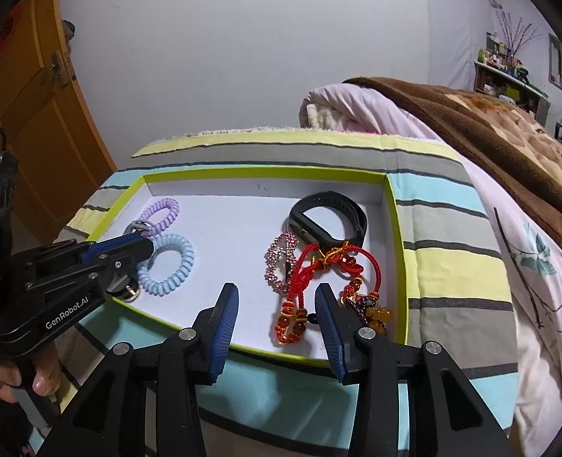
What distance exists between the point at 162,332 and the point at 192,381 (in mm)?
102

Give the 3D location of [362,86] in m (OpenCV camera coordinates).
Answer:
(0.217, -0.371, 0.491)

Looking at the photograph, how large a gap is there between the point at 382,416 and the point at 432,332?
0.347 feet

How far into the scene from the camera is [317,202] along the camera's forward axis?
0.205 meters

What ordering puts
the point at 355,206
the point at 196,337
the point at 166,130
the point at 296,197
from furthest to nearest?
the point at 166,130, the point at 296,197, the point at 355,206, the point at 196,337

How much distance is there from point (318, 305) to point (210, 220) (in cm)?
14.5

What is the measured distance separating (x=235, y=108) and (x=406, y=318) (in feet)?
4.169

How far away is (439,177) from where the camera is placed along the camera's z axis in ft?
0.708

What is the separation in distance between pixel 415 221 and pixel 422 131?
0.960 ft

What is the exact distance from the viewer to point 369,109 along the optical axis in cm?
42.4

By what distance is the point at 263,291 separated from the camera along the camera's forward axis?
0.158 metres

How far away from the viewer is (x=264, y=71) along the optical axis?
39.35 inches

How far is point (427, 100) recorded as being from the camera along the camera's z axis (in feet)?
1.309

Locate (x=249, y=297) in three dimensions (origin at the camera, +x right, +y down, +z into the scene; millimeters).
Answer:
(-22, 49, 156)

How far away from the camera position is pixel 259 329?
0.139 m

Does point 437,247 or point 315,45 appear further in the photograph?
point 315,45

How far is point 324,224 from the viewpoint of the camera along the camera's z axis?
194 millimetres

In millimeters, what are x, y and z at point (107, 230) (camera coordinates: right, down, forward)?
(-194, 1, 203)

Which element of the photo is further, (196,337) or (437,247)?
(437,247)

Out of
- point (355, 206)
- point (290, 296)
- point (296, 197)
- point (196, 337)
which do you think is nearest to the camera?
point (196, 337)

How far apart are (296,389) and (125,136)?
4.732 feet

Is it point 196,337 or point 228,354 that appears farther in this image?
point 228,354

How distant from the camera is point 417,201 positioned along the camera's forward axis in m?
0.194
